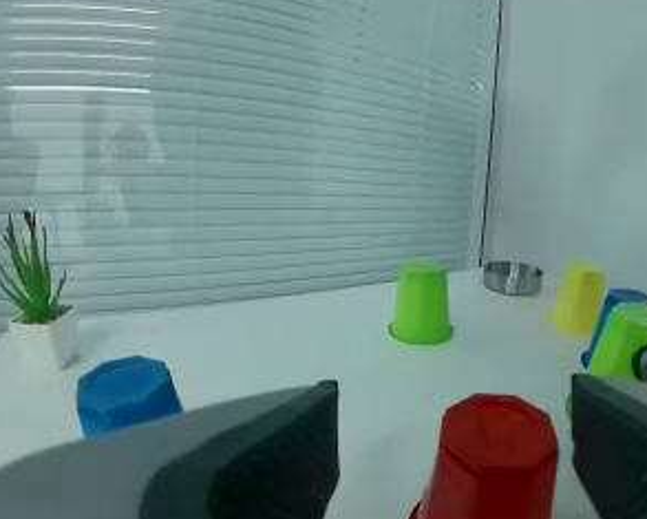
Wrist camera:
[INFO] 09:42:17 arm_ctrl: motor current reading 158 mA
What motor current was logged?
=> 158 mA
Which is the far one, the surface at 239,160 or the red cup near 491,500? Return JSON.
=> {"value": "surface at 239,160"}
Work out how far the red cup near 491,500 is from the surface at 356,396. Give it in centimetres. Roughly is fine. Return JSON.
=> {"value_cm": 19}
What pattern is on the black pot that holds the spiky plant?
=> The plant's pot isn't black; it is plain white.
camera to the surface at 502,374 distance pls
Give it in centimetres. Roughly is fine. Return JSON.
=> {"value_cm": 28}
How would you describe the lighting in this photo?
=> The scene is brightly and fairly evenly lit, with a cool tone.
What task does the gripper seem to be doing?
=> Picking up a cup
